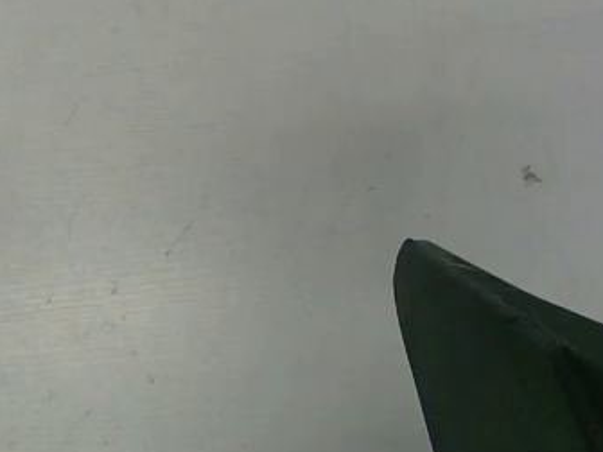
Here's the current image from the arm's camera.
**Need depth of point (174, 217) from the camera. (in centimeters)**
Depth: 39.7 cm.

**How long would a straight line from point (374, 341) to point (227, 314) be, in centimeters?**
Just about 8.0 cm.

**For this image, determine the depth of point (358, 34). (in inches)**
Maybe 16.9 in.

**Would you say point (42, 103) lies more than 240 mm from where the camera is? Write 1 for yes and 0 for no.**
1

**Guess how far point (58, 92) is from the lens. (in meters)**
It's 0.406 m away.

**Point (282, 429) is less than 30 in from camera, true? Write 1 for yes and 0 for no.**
1

